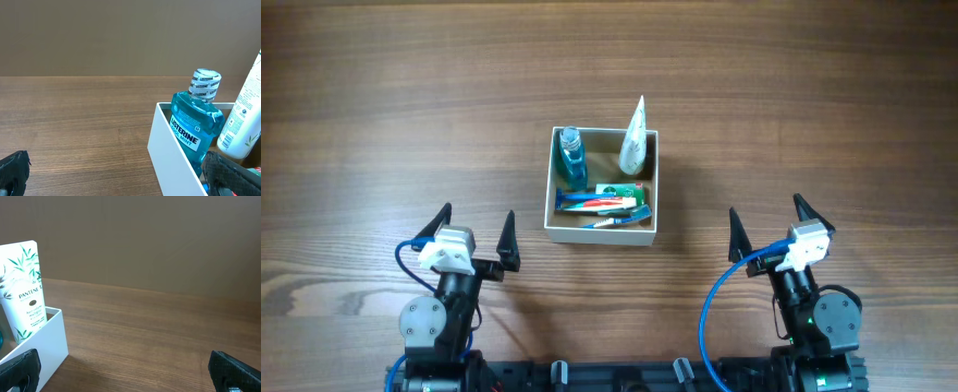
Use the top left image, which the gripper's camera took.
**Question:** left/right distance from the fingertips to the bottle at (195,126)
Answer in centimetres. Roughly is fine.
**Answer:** Roughly 10 centimetres to the right for the bottle at (195,126).

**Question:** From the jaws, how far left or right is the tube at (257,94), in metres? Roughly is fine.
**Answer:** Should be 0.20 metres to the right.

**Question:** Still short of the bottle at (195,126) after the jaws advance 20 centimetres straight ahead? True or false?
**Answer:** false

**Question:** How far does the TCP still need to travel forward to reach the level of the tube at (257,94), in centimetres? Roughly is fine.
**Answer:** The tube at (257,94) is 16 centimetres ahead.

